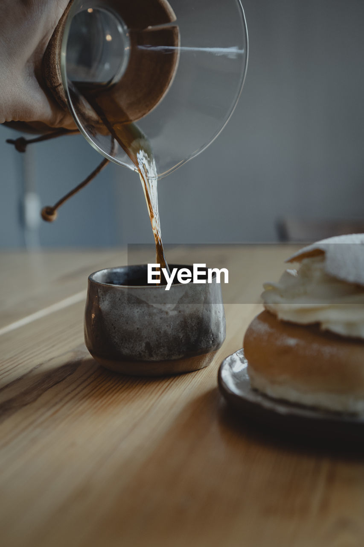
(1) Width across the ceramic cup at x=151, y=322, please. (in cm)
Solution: About 8.4 centimetres.
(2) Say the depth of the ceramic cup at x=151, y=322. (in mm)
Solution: Looks like 432 millimetres.
